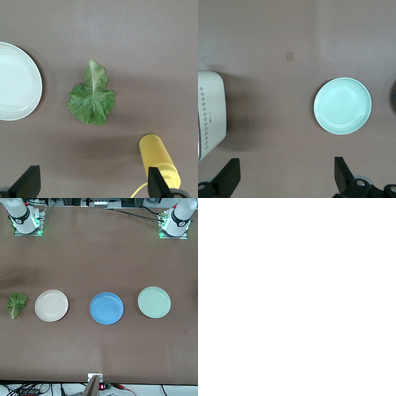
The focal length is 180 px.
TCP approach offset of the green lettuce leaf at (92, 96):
31 cm
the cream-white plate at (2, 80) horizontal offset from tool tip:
left 26 cm
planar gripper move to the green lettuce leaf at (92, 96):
left 3 cm and up 4 cm
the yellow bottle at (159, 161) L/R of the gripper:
right
